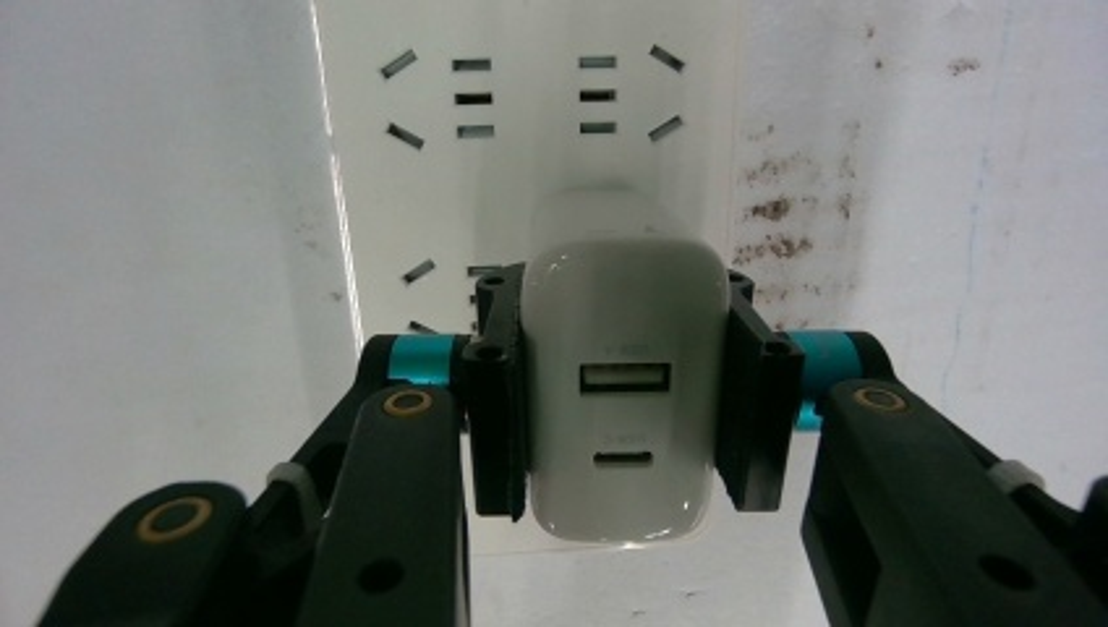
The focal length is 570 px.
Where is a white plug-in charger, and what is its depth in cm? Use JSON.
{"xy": [625, 280], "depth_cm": 8.5}
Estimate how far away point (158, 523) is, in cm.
5.5
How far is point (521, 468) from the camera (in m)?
0.090
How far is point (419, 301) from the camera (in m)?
0.126
